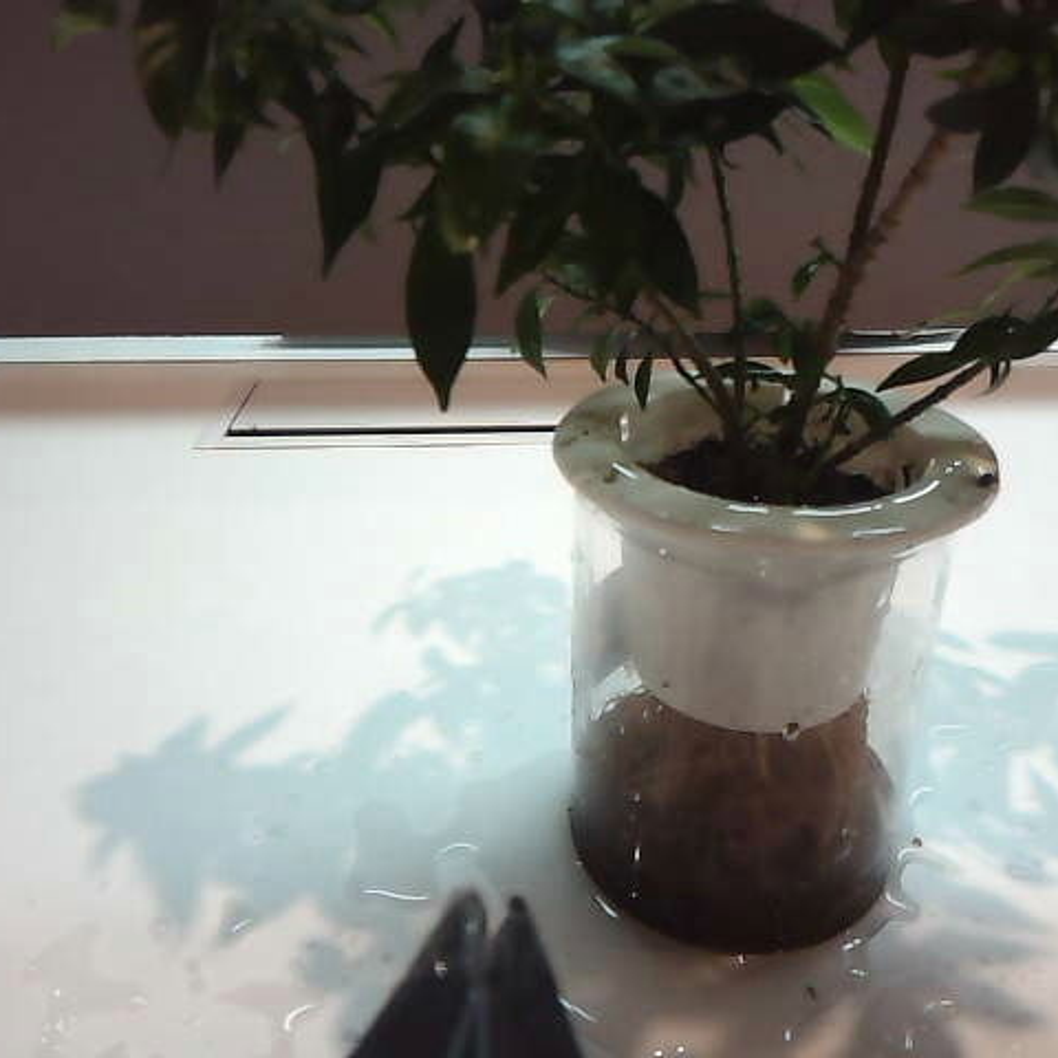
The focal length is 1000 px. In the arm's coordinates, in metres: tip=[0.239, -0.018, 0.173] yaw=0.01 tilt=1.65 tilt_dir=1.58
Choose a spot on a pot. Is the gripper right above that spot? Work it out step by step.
Pot: pixel (759, 660)
Going straight down, the gripper lands: below the image
Error right in the image ≈ 0.050 m
Error up in the image ≈ 0.143 m
Image right, in the arm's axes = (cos(yaw), sin(yaw)) = (cos(0.01), sin(0.01)) = (1.000, 0.010)
Image up, in the arm's axes = (-sin(yaw), cos(yaw)) = (-0.010, 1.000)
Move = error right × image right + error up × image up = 0.050 × (1.000, 0.010) + 0.143 × (-0.010, 1.000) = (0.049, 0.143) m
Goal = tip + move = (0.239, -0.018) + (0.049, 0.143) = (0.288, 0.125) m
Distance to move = √(0.049² + 0.143²) = 0.151 m
Lined up (within 0.02 m)? 0.151 ≥ 0.02, so no
